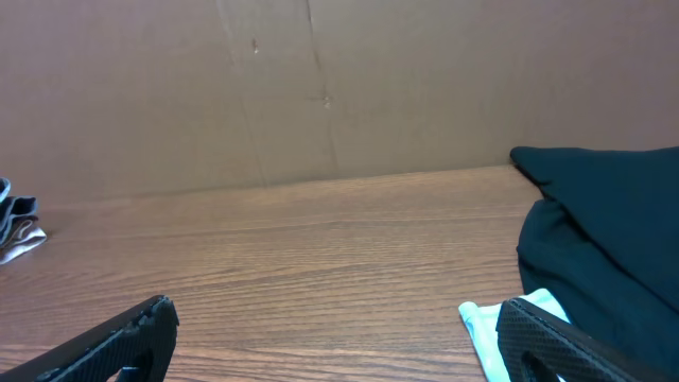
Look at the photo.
EE-frame delta to the white garment at pixel column 480, row 317: 13 centimeters to the right; 16 centimeters down; 16 centimeters forward
